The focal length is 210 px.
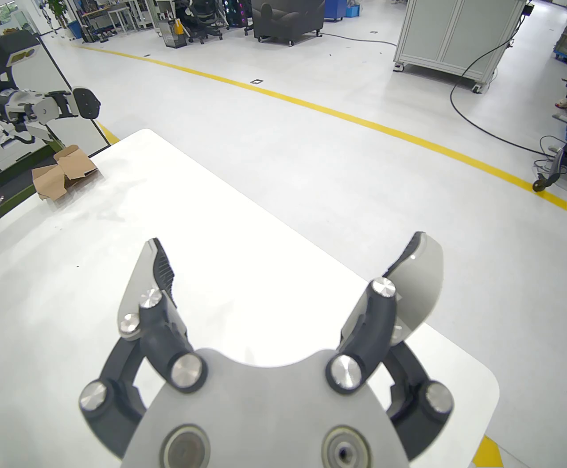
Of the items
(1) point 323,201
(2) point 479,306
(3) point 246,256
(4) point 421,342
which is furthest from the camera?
(1) point 323,201

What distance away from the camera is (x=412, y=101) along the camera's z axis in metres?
1.88

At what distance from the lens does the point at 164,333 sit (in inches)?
2.70

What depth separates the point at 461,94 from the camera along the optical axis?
1.93 metres

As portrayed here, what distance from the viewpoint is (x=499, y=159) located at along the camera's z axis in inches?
53.05

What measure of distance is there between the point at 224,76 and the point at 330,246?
2.42 m

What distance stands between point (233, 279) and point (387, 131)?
68.74 inches

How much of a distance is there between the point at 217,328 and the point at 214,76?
2853mm

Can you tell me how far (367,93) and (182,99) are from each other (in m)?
1.86

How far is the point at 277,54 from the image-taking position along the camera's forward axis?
2791mm

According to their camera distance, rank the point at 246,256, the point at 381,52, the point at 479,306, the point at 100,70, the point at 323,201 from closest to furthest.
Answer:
the point at 246,256 → the point at 479,306 → the point at 323,201 → the point at 100,70 → the point at 381,52

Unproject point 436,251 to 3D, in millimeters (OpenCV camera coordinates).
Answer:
(62, 12, 79)

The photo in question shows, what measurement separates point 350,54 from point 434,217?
2720mm

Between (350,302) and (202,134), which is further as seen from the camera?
(202,134)

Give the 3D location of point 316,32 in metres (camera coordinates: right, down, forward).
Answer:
(0.638, -3.060, 3.269)

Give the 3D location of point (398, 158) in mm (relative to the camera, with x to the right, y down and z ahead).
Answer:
(826, -427, 1413)

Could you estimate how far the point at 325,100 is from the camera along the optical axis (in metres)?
1.96

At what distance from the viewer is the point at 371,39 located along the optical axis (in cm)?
307.7

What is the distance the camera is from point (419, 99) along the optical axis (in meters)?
1.90

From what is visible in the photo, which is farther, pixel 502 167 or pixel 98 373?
pixel 502 167

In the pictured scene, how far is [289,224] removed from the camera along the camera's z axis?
3.775ft

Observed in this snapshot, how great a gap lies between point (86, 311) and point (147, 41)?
430.9 cm
